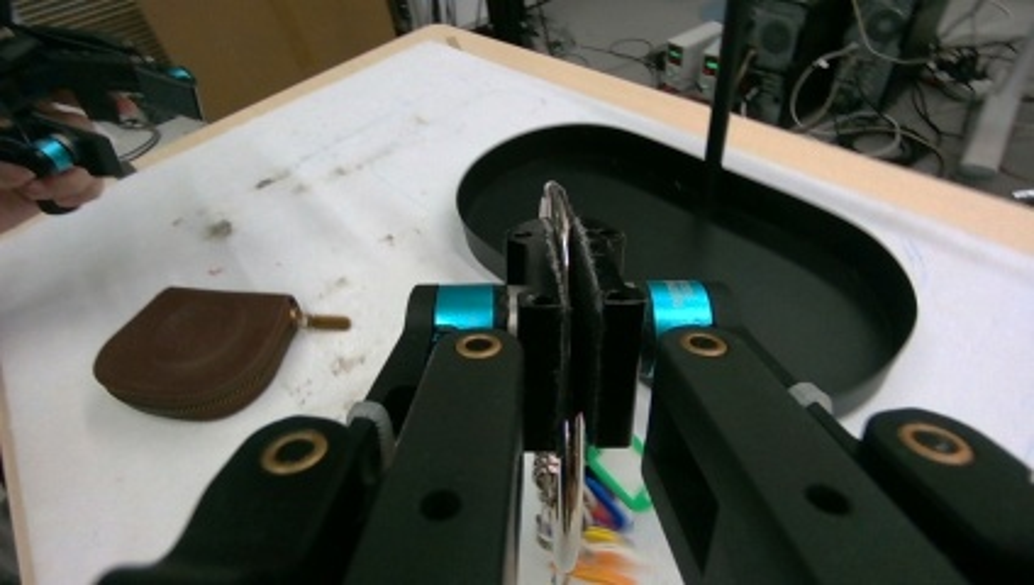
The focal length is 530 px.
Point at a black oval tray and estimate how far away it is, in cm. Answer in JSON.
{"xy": [820, 286], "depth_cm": 31.1}
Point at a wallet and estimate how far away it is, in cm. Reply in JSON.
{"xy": [188, 361], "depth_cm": 30.8}
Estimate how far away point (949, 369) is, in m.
0.27
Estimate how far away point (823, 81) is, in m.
1.46
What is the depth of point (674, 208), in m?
0.38
